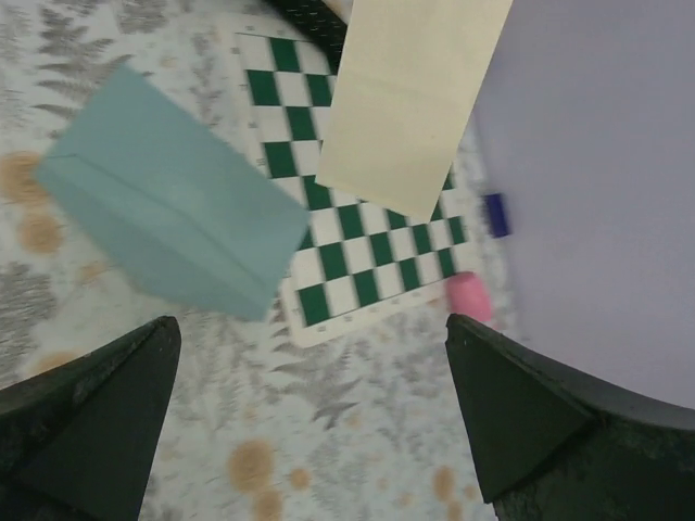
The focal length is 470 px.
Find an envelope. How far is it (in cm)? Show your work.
Pixel: (194, 223)
Edge pixels: (71, 125), (276, 289)
Size in pixels = sqrt((276 - 71)^2 + (289 - 125)^2) = 263 px
True size: about 21.7 cm
Depth = focal length * true size / size in pixels = 470 * 21.7 / 263 = 38.8 cm
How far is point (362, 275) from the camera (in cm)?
51.5
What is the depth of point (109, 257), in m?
0.360
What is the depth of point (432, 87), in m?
0.212
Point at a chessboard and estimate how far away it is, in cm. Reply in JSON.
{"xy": [377, 257], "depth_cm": 53.3}
